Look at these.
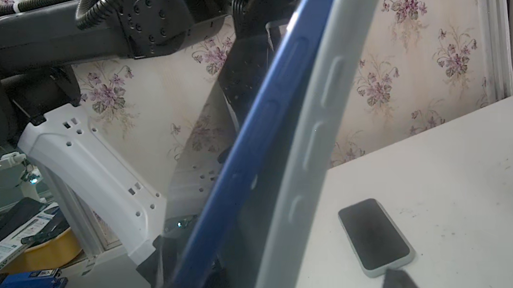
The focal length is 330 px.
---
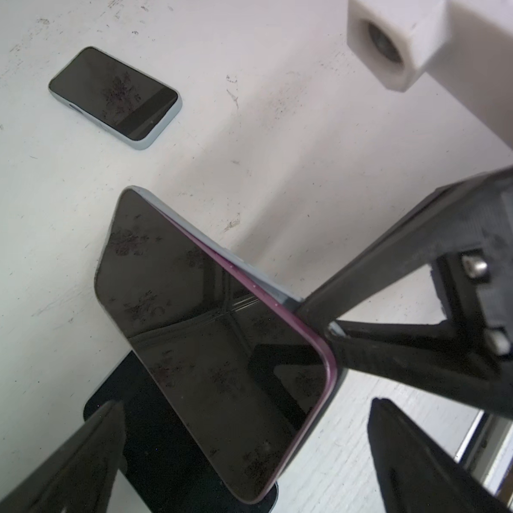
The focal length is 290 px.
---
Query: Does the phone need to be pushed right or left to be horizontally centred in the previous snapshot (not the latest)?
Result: left
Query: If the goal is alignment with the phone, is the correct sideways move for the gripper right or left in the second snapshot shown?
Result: left
